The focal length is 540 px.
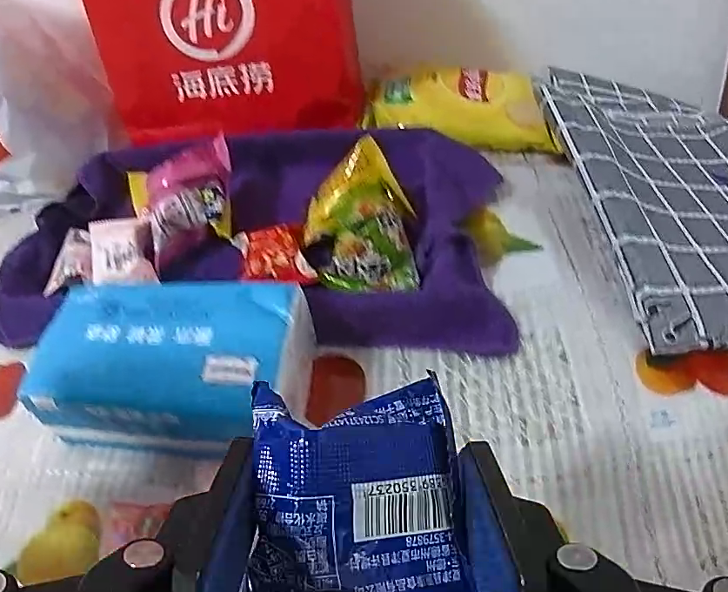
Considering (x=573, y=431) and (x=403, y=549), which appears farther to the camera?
(x=573, y=431)

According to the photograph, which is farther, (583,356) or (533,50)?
(533,50)

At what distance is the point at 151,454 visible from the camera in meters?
0.284

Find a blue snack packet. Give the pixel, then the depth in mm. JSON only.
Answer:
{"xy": [359, 501], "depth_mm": 102}

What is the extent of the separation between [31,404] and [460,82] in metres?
0.451

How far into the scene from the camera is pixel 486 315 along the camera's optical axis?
314 millimetres

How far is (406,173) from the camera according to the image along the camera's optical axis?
1.459ft

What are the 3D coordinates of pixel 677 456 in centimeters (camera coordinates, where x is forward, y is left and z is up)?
(25.1, -17.4, -8.7)

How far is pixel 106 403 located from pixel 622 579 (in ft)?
0.816

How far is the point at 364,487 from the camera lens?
0.339 ft

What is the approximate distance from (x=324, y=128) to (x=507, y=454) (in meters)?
0.323

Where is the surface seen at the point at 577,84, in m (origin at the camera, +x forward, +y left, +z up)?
(0.505, -0.226, 0.226)

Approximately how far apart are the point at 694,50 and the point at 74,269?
0.682 m

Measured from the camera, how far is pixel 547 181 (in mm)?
436

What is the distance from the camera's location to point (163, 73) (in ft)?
1.424

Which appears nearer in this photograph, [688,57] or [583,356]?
[583,356]

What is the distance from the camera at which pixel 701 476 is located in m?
0.240

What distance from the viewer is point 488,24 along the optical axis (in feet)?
1.673
